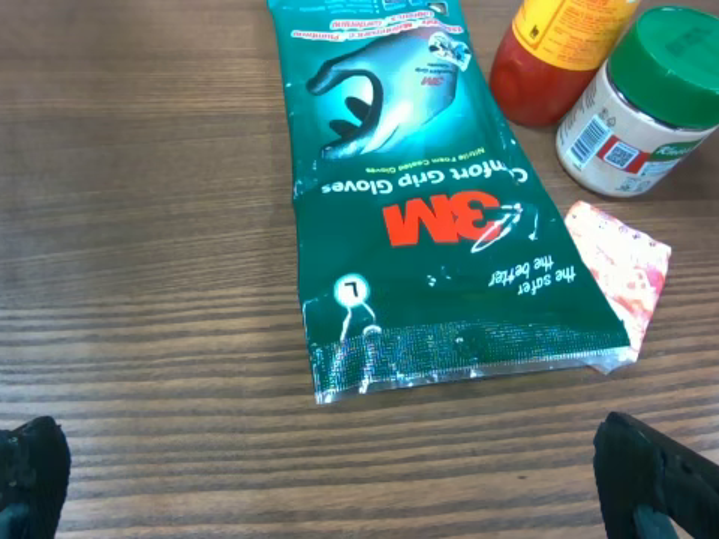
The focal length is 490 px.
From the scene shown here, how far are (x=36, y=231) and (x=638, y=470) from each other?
0.267m

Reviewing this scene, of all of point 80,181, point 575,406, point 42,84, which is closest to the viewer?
point 575,406

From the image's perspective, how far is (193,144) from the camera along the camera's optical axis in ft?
0.911

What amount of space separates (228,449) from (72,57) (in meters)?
0.262

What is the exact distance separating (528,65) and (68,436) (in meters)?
0.305

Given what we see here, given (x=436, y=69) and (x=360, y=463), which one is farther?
(x=436, y=69)

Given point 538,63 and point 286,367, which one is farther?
point 538,63

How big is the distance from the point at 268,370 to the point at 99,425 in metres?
0.074

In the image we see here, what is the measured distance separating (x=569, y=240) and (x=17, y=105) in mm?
315

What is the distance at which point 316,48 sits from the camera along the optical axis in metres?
0.308

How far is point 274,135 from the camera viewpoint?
29.0cm

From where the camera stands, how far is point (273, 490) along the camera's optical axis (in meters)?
0.199

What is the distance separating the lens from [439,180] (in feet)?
0.834

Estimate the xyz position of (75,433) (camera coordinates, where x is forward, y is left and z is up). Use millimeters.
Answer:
(198, 119, -69)

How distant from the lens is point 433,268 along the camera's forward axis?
0.226 meters

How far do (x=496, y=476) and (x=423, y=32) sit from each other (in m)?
0.268

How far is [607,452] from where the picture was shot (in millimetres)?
93

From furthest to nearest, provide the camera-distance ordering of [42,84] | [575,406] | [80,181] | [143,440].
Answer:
[42,84] → [80,181] → [575,406] → [143,440]

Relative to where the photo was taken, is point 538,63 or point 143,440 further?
point 538,63

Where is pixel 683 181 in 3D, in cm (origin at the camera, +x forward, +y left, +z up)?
(31.7, -20.8, 5.6)

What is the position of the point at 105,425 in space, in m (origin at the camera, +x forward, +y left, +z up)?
(0.201, 0.108, -0.066)

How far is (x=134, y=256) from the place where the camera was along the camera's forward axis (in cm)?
24.0

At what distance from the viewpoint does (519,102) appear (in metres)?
0.307
